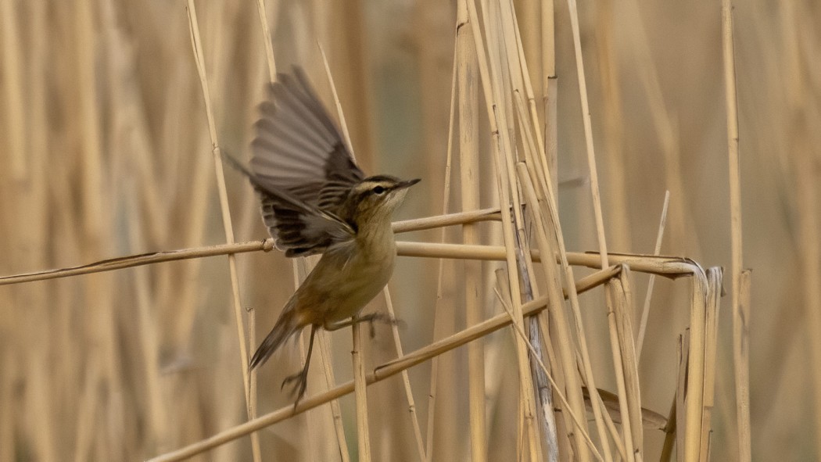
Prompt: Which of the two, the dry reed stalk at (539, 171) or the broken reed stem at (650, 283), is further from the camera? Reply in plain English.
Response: the broken reed stem

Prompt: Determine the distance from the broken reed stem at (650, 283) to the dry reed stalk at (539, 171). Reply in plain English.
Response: Somewhere around 11.7 cm.

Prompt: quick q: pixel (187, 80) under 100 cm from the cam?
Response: yes

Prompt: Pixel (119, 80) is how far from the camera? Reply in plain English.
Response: I'd estimate 65.0 cm.

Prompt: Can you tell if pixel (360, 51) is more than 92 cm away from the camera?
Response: no

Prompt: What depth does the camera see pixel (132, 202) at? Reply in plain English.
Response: Somewhere near 66.9 cm.

